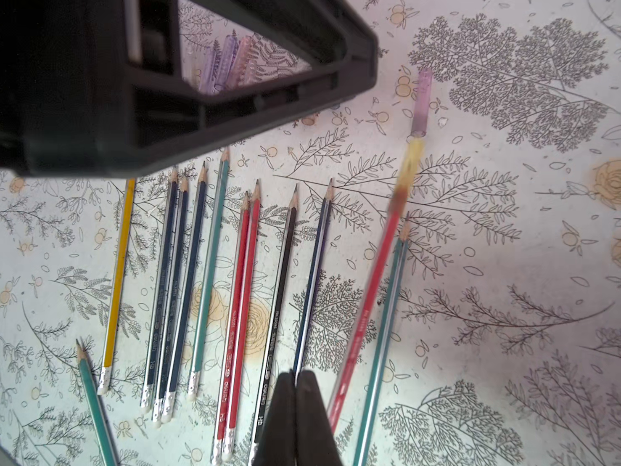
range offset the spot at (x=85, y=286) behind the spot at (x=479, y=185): 4 cm
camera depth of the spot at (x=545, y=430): 17 cm
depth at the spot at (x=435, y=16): 22 cm
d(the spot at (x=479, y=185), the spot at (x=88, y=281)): 32 cm
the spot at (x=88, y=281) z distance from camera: 24 cm
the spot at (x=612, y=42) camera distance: 20 cm
